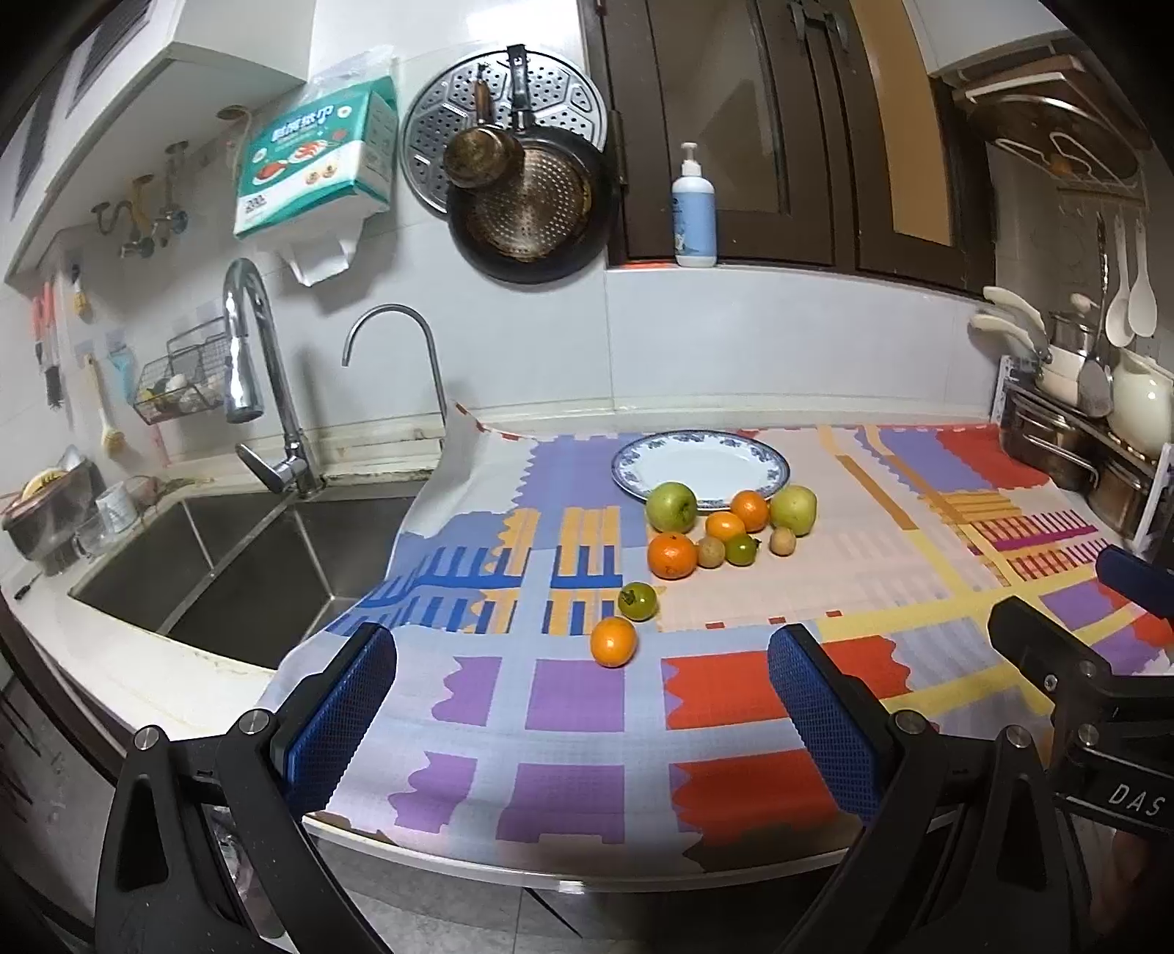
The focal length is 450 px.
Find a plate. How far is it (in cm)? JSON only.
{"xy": [719, 465], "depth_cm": 55.2}
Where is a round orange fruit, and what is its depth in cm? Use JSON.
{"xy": [670, 551], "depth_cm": 36.3}
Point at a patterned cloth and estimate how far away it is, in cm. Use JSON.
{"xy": [503, 750], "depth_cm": 23.9}
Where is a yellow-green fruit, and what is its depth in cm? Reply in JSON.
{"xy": [792, 508], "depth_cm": 39.1}
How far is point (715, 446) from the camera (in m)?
0.599
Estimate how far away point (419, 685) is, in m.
0.287
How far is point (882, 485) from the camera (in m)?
0.479
